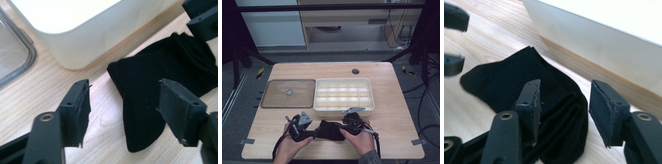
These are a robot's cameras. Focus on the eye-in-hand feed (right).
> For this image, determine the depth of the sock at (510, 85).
18 centimeters
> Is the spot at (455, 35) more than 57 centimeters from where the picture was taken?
no
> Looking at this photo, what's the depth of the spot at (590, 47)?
15 centimeters
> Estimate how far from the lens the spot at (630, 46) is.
11 centimeters
